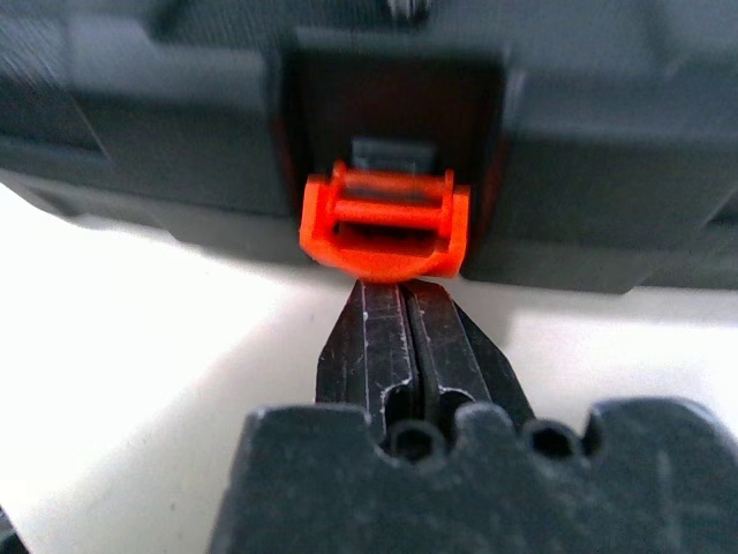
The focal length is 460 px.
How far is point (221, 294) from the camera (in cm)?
12.3
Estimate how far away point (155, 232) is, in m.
0.136
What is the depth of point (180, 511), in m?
0.098
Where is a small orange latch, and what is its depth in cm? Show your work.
Position in the image: (381, 225)
Endpoints: (302, 217), (467, 231)
Span in the image = √((467 − 302)² + (231 − 217)²) = 166 px
True span ≈ 2.8 cm
Depth = focal length × true span ÷ span in the image = 460 × 2.8 ÷ 166 = 7.8 cm
